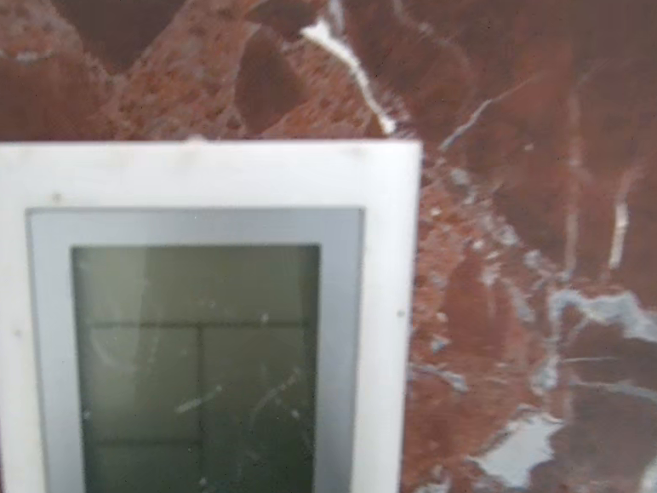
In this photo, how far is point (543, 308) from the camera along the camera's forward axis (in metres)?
0.145

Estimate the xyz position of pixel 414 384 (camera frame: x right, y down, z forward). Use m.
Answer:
(0.018, 0.030, 0.135)

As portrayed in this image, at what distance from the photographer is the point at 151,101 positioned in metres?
0.113

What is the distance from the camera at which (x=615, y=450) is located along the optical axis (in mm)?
154

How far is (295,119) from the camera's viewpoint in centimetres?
12.3

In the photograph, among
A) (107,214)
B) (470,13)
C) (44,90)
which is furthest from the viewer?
(470,13)

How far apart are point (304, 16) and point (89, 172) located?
2.87 inches

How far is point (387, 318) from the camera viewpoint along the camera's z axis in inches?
2.82

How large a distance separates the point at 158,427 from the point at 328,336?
0.93 inches

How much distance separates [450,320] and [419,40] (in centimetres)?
5.7

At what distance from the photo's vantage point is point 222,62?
117 mm

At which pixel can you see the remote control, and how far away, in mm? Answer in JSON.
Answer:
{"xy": [199, 388], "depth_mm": 68}

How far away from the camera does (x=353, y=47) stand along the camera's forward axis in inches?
4.99

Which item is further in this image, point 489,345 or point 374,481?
point 489,345

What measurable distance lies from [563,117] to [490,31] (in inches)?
0.97

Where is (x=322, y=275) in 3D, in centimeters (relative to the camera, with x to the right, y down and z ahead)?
(-0.1, 0.3, 6.9)

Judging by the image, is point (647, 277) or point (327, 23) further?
point (647, 277)

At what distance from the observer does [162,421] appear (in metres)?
0.067
